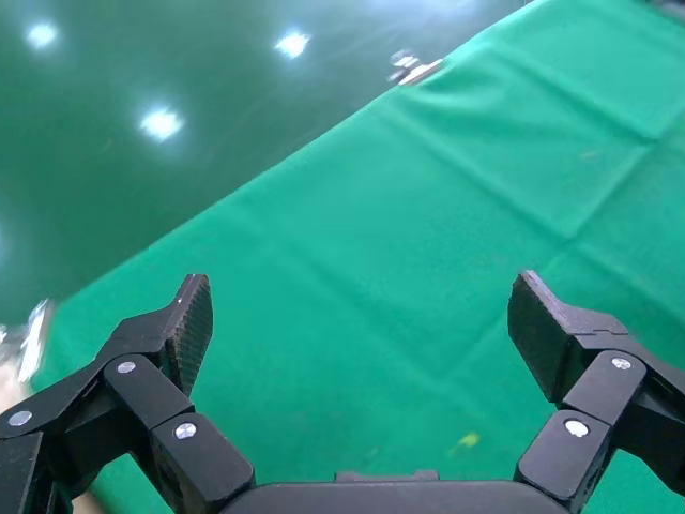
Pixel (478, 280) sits 53.8 centimetres from the camera.
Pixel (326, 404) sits 44.6 centimetres from the camera.
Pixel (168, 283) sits 47.5 centimetres from the camera.
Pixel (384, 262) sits 52.6 centimetres from the camera.
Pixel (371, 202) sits 56.1 centimetres from the camera.
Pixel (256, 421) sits 42.7 centimetres from the camera.
